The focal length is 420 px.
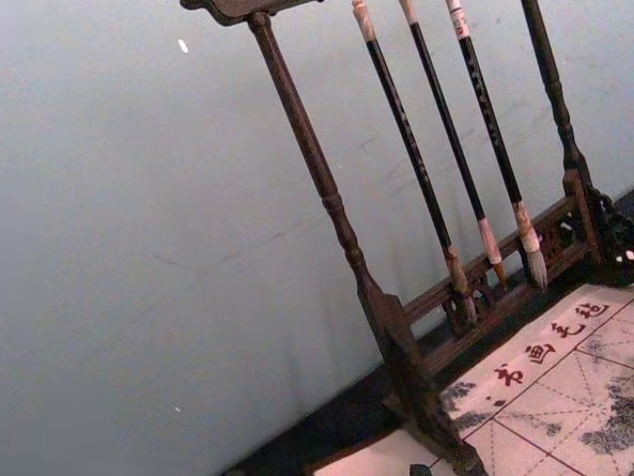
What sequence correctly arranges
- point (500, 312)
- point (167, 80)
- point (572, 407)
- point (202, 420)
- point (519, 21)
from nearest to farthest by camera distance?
point (572, 407) → point (500, 312) → point (167, 80) → point (202, 420) → point (519, 21)

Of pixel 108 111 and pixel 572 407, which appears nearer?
pixel 572 407

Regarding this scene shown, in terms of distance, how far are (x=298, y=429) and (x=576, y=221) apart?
279mm

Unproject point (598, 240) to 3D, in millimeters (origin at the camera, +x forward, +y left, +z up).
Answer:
(342, -230, -2)

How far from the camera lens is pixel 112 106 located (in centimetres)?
31.7

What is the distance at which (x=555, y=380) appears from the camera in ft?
0.863

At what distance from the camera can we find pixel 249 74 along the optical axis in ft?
1.143

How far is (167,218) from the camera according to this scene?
0.346 metres

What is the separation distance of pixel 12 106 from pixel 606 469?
421mm

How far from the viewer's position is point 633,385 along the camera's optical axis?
0.783 ft

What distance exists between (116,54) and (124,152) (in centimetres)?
7.3

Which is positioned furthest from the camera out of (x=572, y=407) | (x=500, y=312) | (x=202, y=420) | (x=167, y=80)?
(x=202, y=420)

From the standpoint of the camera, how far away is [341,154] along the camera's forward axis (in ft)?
1.284

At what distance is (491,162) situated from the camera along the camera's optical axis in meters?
0.457

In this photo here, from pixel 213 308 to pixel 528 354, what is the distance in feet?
0.826

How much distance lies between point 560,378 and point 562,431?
3.9 centimetres

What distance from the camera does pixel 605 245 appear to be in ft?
1.117

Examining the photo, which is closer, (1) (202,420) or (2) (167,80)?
(2) (167,80)

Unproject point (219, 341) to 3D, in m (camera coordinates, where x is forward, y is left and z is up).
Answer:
(0.381, 0.087, -0.093)

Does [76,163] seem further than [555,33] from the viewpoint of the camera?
No

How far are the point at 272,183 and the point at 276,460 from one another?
0.220 meters

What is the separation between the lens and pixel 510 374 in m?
0.281

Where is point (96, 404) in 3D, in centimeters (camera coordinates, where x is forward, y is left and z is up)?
(35.2, 18.3, -13.9)
